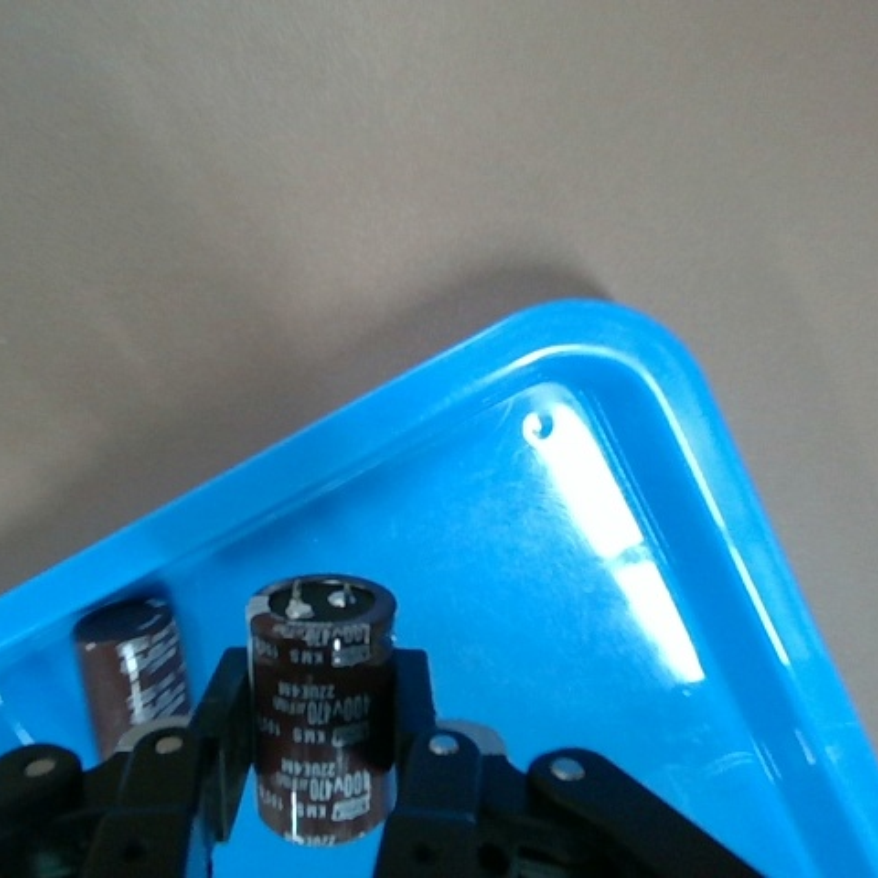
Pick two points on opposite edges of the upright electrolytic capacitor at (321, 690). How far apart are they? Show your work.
Actual size ≈ 5.2 cm
Endpoints: (321, 575), (321, 844)
Size in pixels = 844 − 575 = 269 px
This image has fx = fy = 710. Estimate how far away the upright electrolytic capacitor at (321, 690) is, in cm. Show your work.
Distance from the camera = focal length × actual size / size in pixels = 710 × 5.2 / 269 = 13.7 cm
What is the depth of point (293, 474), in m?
0.178
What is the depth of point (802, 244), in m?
0.192
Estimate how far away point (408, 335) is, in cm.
20.1
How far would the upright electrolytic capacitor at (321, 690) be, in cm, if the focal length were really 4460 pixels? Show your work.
Distance from the camera = focal length × actual size / size in pixels = 4460 × 5.2 / 269 = 86.2 cm
